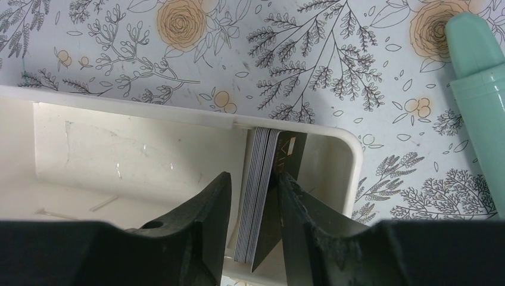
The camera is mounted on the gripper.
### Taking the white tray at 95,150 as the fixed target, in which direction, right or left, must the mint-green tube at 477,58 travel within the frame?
Left

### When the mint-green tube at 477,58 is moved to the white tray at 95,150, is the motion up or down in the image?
Down

